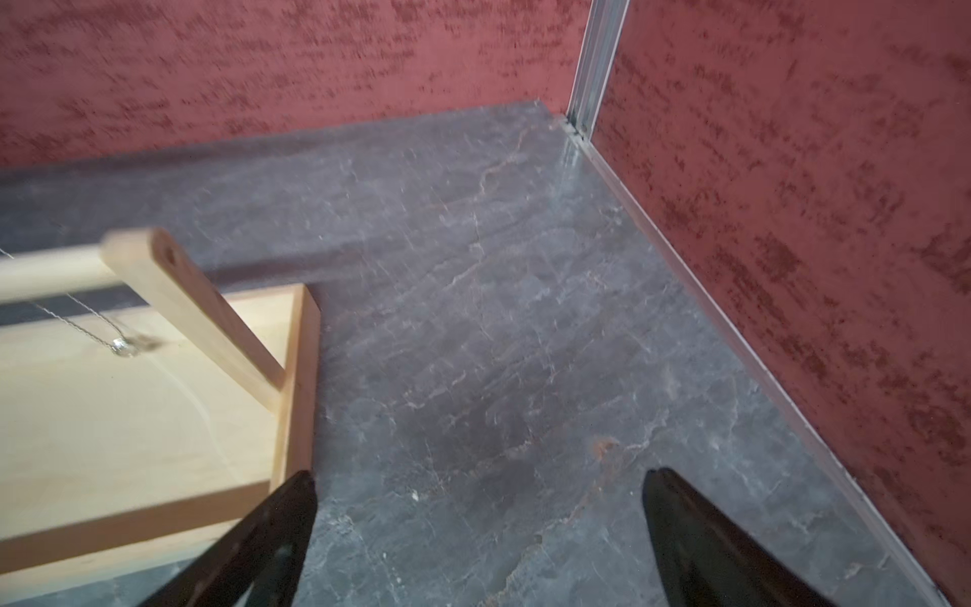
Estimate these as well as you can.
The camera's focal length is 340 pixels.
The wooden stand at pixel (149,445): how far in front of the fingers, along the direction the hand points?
approx. 3.7in

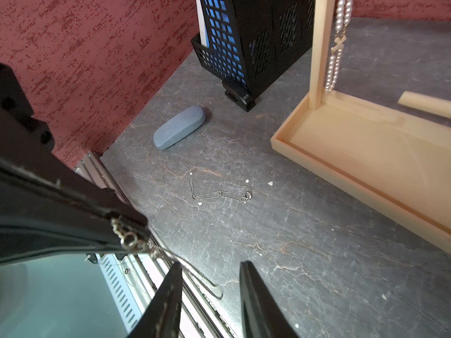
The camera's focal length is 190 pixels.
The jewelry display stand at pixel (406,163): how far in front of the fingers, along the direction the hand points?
approx. 8.8in

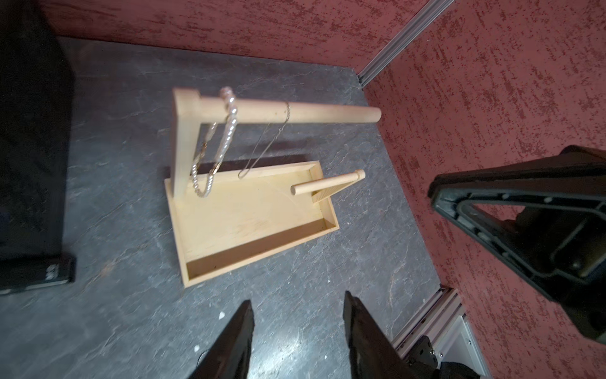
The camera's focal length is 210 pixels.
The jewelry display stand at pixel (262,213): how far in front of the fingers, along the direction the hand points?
approx. 11.4in

